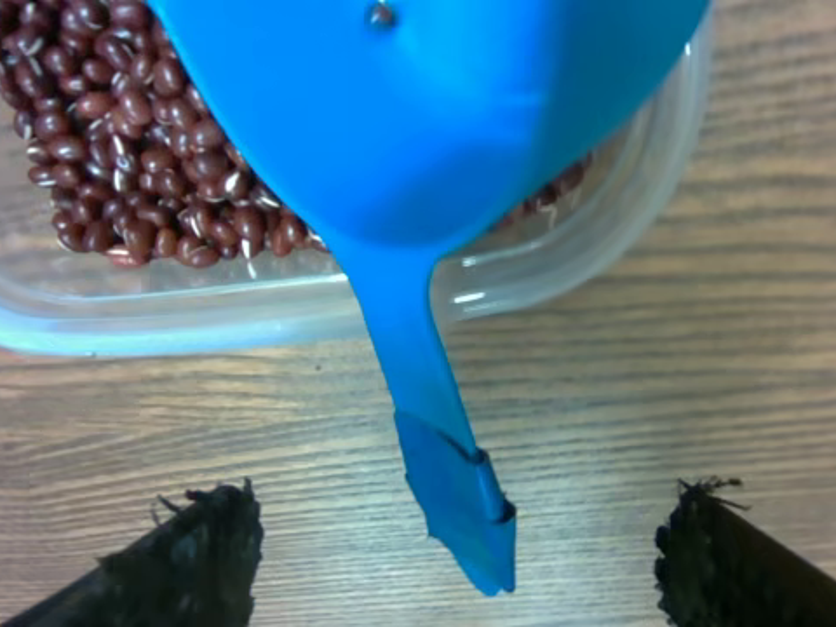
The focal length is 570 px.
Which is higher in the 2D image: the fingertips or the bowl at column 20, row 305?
The bowl at column 20, row 305.
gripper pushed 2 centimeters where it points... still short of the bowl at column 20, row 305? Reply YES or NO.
YES.
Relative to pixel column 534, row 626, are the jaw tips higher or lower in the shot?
Higher.
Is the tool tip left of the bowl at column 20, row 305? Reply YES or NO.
NO.
